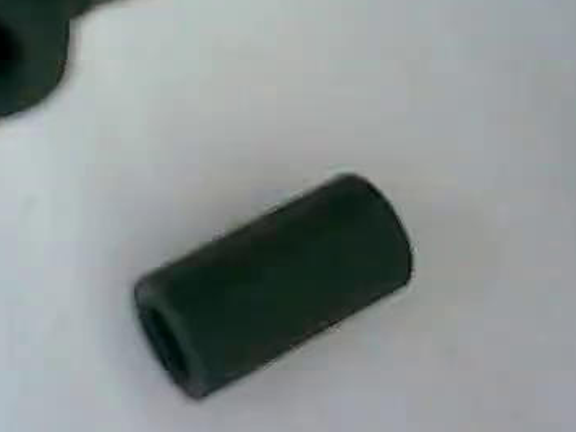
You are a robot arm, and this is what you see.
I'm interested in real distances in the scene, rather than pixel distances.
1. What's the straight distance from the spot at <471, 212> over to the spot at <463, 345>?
0.041m
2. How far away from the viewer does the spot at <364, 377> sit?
0.236m
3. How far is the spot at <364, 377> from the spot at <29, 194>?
0.124m
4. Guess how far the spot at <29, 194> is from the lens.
0.237m
